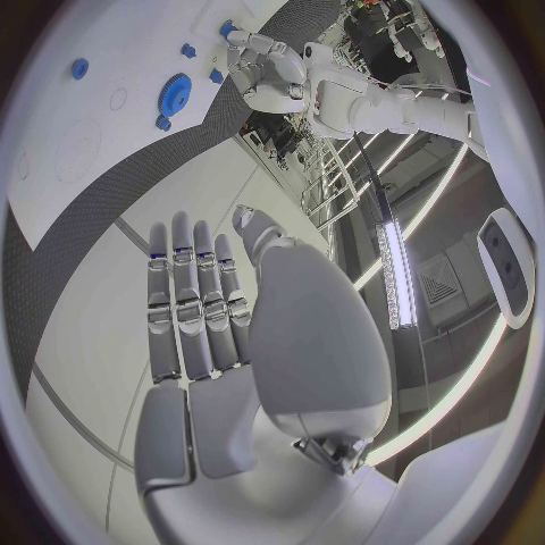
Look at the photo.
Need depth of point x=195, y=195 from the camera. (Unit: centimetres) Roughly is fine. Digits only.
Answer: 105
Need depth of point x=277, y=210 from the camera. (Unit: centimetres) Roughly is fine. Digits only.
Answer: 141
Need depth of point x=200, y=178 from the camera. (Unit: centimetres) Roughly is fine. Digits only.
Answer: 105
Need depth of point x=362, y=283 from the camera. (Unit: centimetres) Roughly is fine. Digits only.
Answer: 144
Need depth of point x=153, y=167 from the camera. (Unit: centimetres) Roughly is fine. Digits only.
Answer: 27
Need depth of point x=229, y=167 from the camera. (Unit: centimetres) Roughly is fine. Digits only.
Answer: 121
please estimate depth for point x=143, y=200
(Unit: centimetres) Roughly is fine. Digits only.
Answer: 74
